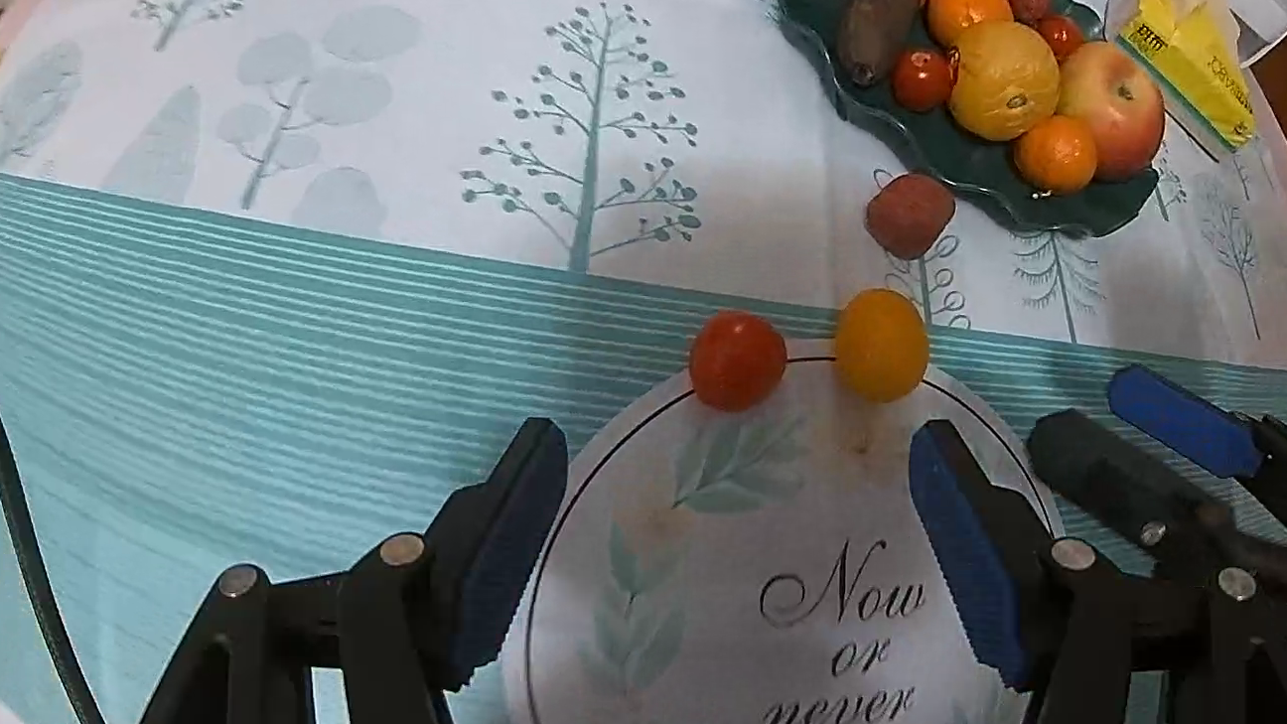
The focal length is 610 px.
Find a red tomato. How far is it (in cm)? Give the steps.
Position in the image: (736, 361)
Opposite edges: (720, 410), (752, 314)
Apparent size = sqrt((752 - 720)^2 + (410 - 314)^2) = 101 px
Actual size ≈ 3.0 cm
Distance = focal length * actual size / apparent size = 610 * 3.0 / 101 = 18.1 cm
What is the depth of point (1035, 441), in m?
0.129
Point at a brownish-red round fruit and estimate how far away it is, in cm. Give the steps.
Position in the image: (911, 215)
Opposite edges: (883, 248), (934, 180)
Apparent size = sqrt((934 - 883)^2 + (248 - 180)^2) = 85 px
Actual size ≈ 3.2 cm
Distance = focal length * actual size / apparent size = 610 * 3.2 / 85 = 23.0 cm
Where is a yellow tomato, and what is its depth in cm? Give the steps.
Position in the image: (879, 347)
Opposite edges: (881, 288), (881, 403)
Apparent size = 403 - 288 = 115 px
Actual size ≈ 3.7 cm
Distance = focal length * actual size / apparent size = 610 * 3.7 / 115 = 19.6 cm
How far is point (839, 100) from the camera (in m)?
0.257
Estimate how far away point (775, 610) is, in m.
0.166
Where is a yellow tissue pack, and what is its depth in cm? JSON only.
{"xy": [1191, 59], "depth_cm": 32.2}
